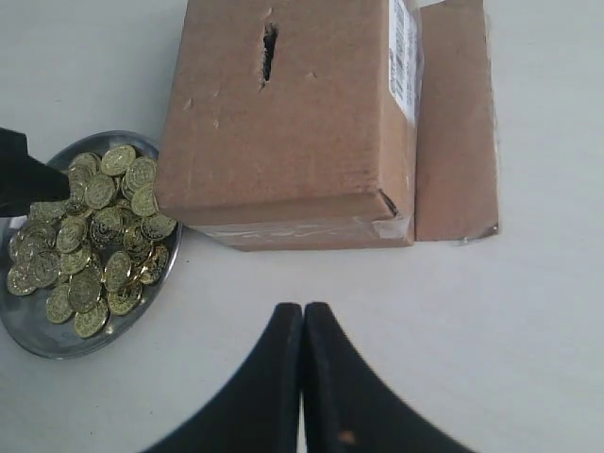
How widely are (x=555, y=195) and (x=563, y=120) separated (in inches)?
2.12

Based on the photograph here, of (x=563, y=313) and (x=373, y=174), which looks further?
(x=563, y=313)

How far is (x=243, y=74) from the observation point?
0.910 ft

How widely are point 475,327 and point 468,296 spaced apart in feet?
0.061

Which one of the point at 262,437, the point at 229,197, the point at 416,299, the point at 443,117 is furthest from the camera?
the point at 443,117

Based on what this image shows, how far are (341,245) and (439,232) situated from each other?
0.066m

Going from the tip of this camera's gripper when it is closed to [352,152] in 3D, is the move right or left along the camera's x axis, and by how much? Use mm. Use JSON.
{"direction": "right", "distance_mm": 27}

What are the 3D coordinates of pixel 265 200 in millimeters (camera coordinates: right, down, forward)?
(-18, -4, 243)

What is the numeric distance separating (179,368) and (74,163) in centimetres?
23.0

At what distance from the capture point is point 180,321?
36.5 cm

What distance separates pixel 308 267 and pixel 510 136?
0.546 feet

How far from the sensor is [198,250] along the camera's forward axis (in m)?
0.382

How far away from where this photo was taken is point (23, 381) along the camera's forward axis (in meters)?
0.401

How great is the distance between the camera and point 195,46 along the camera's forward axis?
30.1 centimetres

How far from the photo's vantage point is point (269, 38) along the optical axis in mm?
281

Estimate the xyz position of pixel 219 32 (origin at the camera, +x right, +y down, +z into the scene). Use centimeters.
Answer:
(-5.2, -11.2, 29.7)

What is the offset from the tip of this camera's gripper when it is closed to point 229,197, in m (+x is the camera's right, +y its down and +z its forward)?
(-0.038, -0.038, 0.132)

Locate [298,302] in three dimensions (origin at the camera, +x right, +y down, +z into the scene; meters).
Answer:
(-0.001, 0.068, 0.333)

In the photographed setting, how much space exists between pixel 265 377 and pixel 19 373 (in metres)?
0.419

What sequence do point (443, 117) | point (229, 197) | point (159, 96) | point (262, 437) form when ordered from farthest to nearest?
point (159, 96) → point (443, 117) → point (229, 197) → point (262, 437)

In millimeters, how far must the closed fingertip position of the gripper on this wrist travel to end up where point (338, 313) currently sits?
206

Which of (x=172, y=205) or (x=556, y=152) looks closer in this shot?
(x=172, y=205)

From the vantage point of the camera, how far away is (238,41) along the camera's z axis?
28.8 cm

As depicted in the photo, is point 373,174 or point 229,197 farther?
point 229,197

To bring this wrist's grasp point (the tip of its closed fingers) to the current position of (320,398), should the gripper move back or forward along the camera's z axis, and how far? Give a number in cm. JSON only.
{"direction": "back", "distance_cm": 4.4}

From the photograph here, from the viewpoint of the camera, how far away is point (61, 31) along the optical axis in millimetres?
564

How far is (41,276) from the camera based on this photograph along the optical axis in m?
0.421
